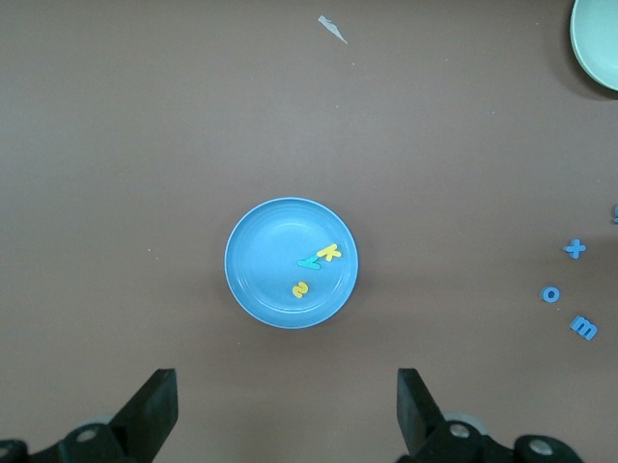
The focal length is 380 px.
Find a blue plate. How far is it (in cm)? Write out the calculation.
Position in the image: (282, 231)
Edges: (225, 263), (357, 263)
Size in the image = 357 − 225 = 132 px
Actual size ≈ 19.6 cm
Depth = focal length × actual size / size in the image = 380 × 19.6 / 132 = 56.4 cm
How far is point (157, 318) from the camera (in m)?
0.590
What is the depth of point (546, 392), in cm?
59.5
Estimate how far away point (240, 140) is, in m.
0.558
